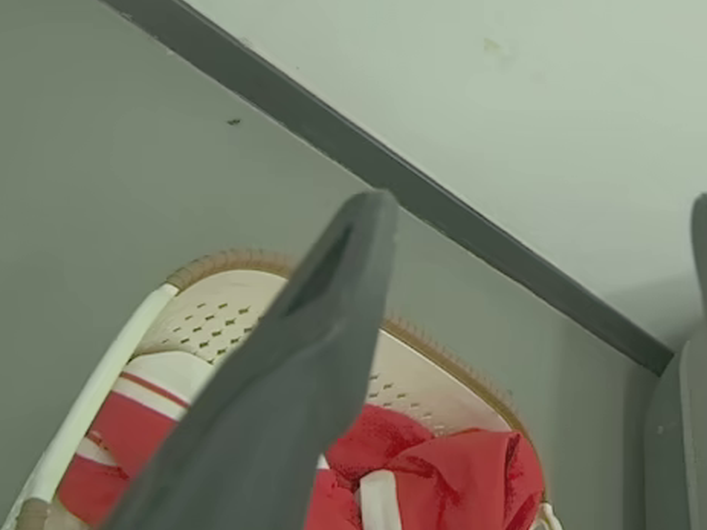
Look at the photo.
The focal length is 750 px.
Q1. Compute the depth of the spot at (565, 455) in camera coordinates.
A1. Estimated at 0.745 metres.

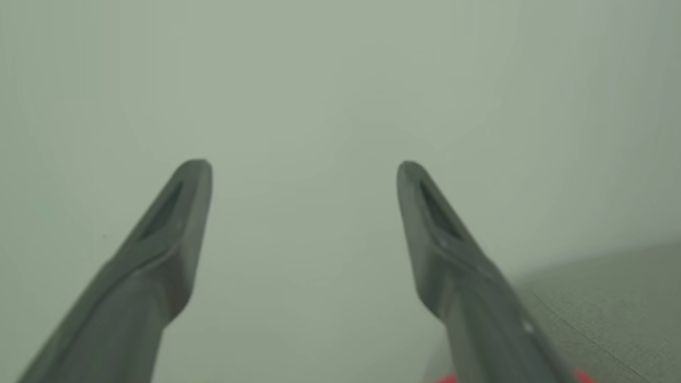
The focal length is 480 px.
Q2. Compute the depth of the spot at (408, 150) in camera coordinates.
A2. Estimated at 0.593 metres.

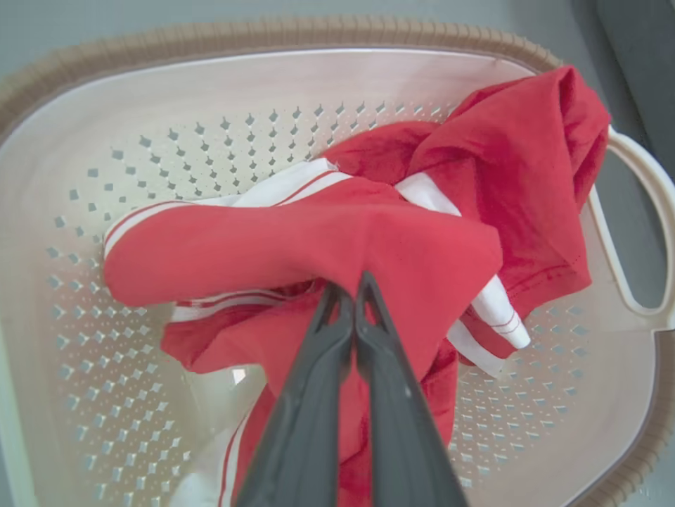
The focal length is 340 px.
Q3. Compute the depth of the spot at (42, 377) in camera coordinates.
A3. Estimated at 0.137 metres.

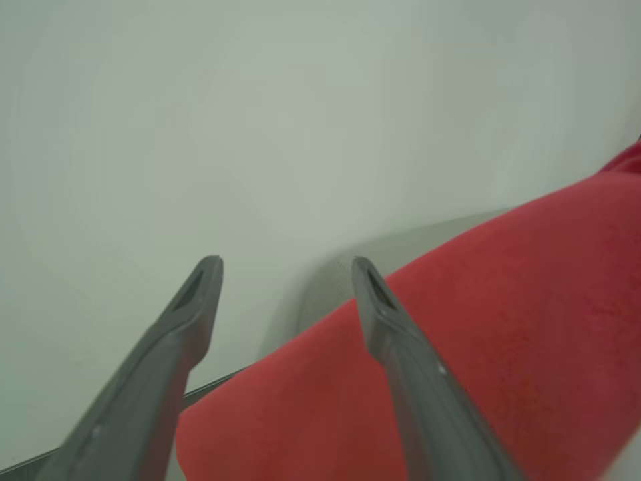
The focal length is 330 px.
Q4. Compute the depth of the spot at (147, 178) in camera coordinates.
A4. Estimated at 0.394 metres.

